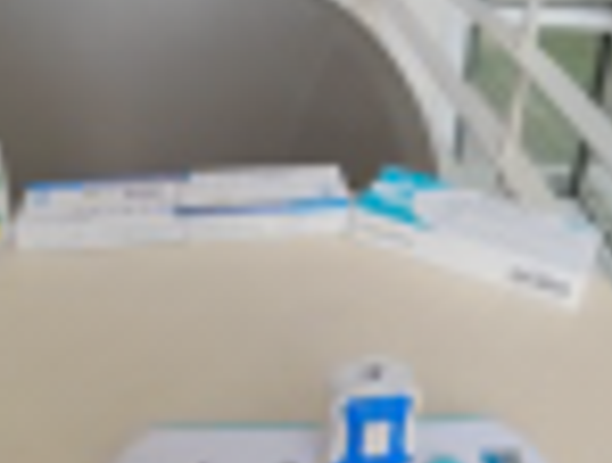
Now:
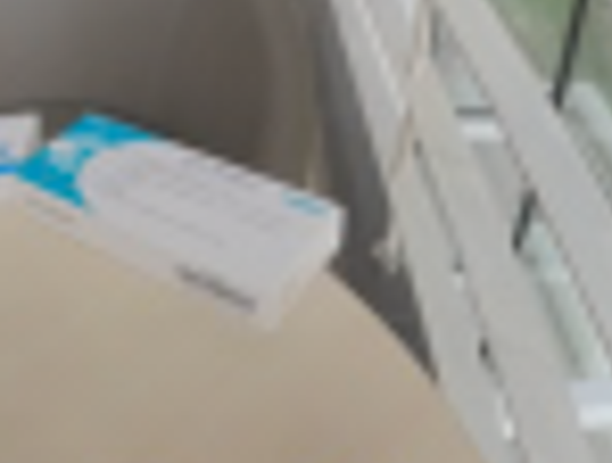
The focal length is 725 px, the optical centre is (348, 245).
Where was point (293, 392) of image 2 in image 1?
[604, 343]
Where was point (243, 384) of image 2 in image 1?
[572, 340]
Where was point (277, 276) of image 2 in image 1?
[576, 272]
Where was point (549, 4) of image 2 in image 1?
hidden
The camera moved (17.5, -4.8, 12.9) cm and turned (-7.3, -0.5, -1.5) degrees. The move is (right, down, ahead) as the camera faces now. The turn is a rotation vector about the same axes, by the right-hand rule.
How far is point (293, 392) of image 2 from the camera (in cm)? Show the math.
Match in image 1: (604, 343)
Lens distortion: too large to triangulate
Depth ≈ 28.0 cm
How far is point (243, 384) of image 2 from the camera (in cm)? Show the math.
Match in image 1: (572, 340)
Lens distortion: too large to triangulate
Depth ≈ 28.1 cm
